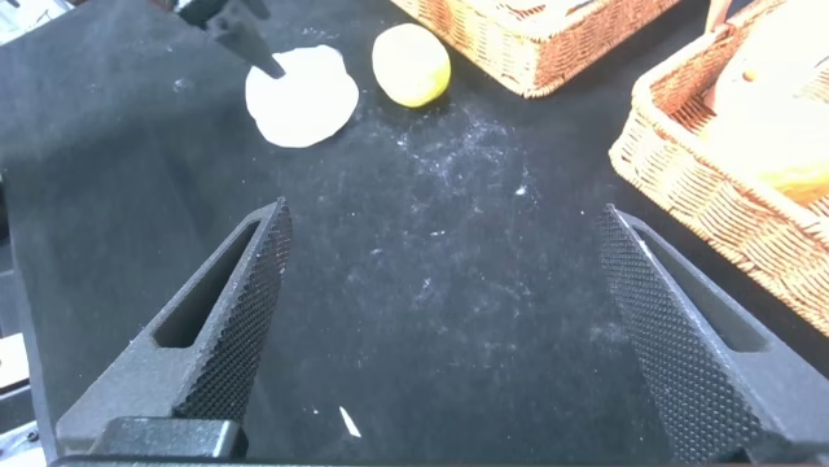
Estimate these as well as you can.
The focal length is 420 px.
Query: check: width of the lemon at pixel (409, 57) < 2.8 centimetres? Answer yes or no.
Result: No.
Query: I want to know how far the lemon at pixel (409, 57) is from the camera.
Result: Roughly 36.2 centimetres.
